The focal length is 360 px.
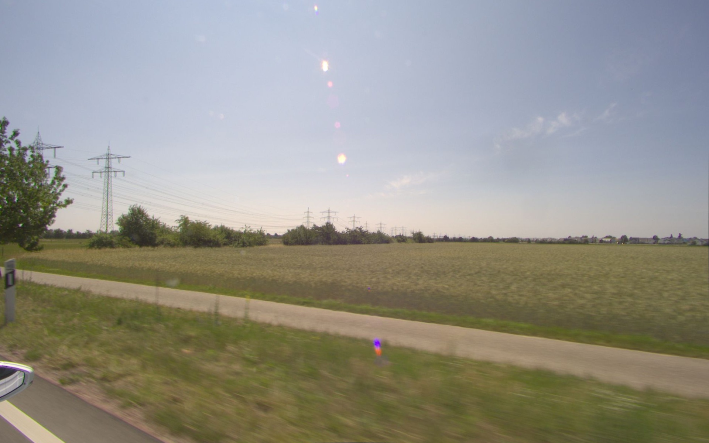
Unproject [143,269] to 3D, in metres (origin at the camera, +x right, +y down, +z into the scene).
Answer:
(-12.66, 2.36, 21.71)

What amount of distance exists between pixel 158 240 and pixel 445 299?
4750cm

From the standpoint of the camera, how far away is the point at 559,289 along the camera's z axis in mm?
12713

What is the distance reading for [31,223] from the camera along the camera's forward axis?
50.3ft

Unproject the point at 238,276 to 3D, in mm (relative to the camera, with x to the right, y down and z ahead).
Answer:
(-5557, 2220, 17298)

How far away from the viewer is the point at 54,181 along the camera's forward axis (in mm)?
16397

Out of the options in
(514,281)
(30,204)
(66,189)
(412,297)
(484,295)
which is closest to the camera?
(484,295)

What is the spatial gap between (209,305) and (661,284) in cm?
1731

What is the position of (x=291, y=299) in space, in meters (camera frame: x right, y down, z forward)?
(-2.52, 2.70, 14.32)

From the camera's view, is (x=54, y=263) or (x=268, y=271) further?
(x=54, y=263)

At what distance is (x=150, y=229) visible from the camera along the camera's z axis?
48.8 metres

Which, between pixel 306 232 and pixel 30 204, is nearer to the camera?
pixel 30 204

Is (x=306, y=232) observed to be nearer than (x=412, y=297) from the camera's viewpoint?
No

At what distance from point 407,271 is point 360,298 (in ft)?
15.3

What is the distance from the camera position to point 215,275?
18899 millimetres

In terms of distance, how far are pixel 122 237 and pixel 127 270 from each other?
29.7 metres

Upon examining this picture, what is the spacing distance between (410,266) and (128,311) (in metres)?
15.8

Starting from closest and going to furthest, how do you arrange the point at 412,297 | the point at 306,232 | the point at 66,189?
the point at 412,297 < the point at 66,189 < the point at 306,232

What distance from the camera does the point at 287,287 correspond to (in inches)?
614

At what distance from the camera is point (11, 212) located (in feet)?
50.7

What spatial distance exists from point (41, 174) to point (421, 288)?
17.7m

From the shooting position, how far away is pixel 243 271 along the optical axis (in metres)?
17.3

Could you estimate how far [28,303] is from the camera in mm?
8156
